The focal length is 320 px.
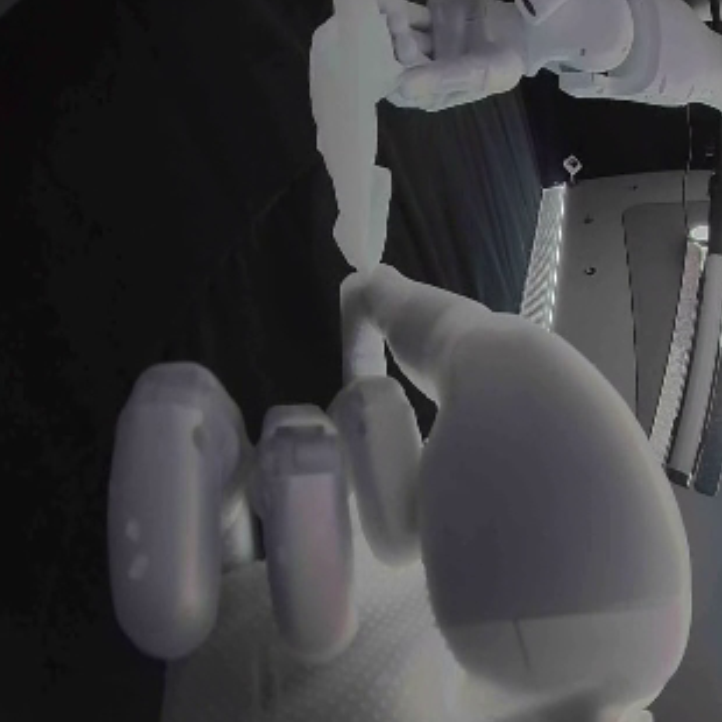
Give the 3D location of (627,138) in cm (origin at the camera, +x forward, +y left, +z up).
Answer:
(172.8, -210.2, 154.7)

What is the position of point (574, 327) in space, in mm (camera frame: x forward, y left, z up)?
(1595, -1266, 177)

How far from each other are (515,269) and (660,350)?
1.023m

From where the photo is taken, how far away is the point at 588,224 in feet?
6.364

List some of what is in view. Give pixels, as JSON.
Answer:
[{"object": "mask", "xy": [355, 124]}]

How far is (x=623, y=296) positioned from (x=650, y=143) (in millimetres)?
1361

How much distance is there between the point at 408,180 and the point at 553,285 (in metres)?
1.458

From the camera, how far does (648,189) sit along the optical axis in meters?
1.653

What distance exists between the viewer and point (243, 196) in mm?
604

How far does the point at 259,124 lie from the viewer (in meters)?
0.606

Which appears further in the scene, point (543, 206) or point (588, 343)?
point (543, 206)

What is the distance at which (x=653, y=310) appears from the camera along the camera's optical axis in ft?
4.105

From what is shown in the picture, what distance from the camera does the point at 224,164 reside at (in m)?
0.564

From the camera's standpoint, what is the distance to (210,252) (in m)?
0.564

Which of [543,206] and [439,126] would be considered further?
[543,206]

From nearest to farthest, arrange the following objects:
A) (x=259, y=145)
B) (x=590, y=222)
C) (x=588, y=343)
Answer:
(x=259, y=145) → (x=588, y=343) → (x=590, y=222)

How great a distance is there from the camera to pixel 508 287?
1.797 m

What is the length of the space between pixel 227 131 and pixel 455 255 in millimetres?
992
